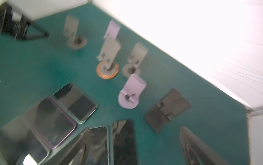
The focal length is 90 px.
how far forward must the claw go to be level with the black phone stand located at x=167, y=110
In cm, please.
17.3 cm
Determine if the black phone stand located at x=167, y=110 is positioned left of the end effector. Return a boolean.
False
